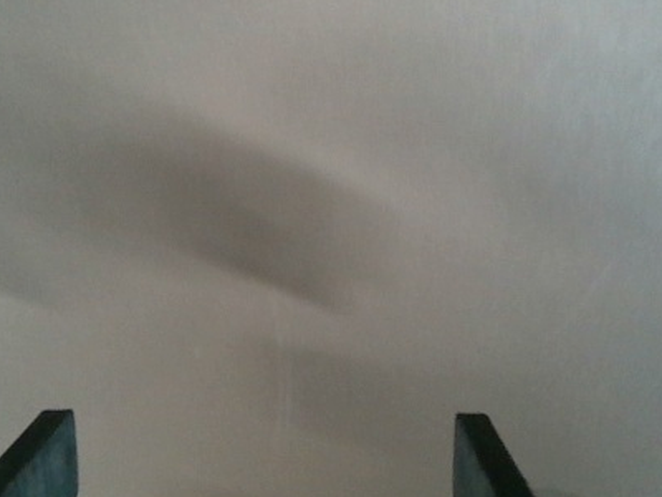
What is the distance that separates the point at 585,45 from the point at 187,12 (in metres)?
0.109

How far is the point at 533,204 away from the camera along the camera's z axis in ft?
0.639

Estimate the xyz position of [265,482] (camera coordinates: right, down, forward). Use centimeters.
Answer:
(-2.5, 8.7, 24.4)

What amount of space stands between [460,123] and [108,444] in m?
0.168

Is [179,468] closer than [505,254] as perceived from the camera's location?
No

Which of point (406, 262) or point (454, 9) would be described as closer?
point (454, 9)

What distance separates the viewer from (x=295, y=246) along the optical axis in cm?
20.0

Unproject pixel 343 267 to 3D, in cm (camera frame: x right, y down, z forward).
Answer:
(0.4, 0.6, 20.4)

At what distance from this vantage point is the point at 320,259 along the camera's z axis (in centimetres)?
20.2

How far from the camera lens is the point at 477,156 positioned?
18.8 centimetres

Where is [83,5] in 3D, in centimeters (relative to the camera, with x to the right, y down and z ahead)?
(-6.7, -6.6, 16.8)

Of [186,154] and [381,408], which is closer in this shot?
[186,154]

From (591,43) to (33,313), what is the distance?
0.190 m

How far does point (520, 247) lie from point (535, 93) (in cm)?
4.8

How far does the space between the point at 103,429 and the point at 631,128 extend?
0.201m

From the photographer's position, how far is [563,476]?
24.3cm

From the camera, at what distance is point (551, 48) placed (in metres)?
0.175

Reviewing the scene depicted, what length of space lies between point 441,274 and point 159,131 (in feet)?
0.318

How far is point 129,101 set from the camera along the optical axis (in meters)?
0.179

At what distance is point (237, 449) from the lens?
0.775 ft

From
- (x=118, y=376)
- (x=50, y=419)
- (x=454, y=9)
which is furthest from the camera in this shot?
(x=118, y=376)

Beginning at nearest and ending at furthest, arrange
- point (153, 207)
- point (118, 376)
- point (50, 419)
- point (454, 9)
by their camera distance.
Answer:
1. point (50, 419)
2. point (454, 9)
3. point (153, 207)
4. point (118, 376)

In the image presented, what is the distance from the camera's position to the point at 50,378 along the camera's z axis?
0.729 feet
